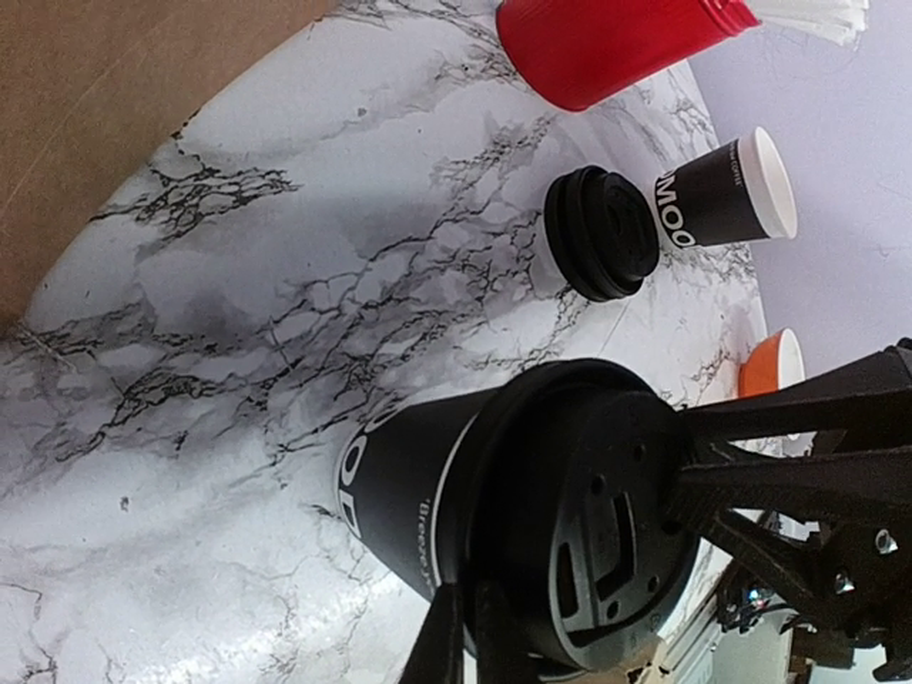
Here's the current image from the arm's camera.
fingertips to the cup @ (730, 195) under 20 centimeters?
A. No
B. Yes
A
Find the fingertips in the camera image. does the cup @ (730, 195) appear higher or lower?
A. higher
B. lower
A
